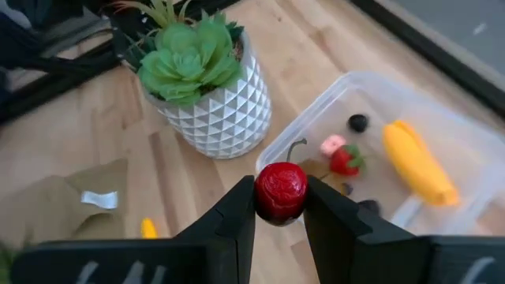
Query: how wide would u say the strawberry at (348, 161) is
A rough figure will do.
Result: around 3 cm
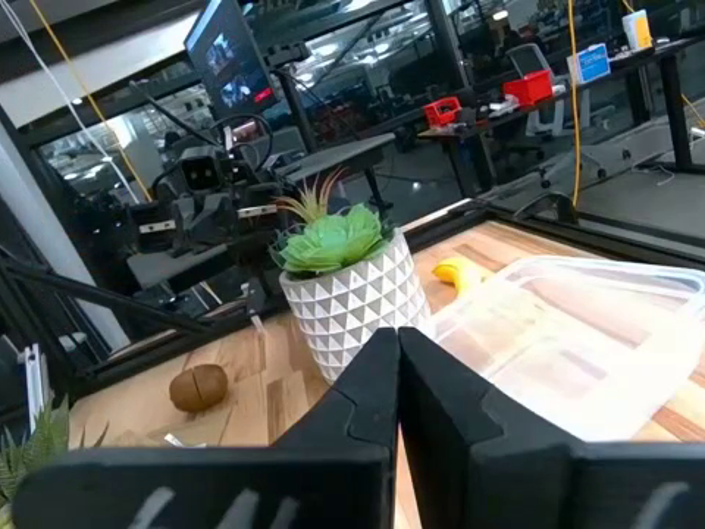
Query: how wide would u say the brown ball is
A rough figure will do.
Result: around 6 cm
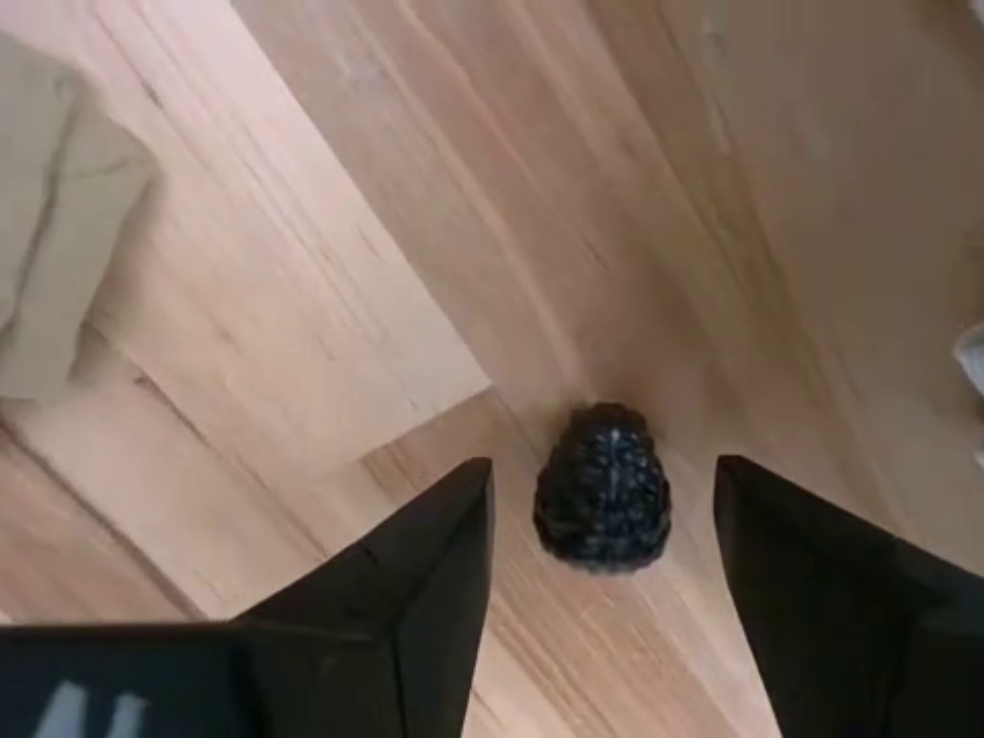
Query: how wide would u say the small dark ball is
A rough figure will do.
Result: around 2 cm
